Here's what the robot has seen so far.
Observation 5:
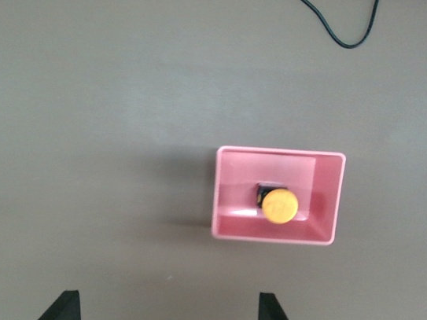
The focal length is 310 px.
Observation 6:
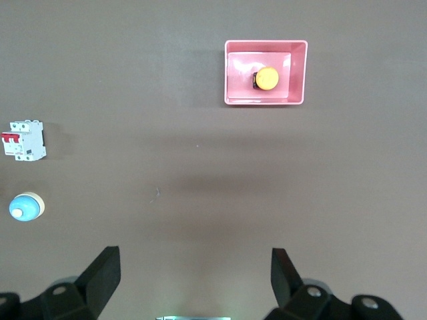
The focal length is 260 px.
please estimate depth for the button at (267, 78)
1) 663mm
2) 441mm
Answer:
2
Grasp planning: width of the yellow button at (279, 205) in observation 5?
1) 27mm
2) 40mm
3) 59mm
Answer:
2
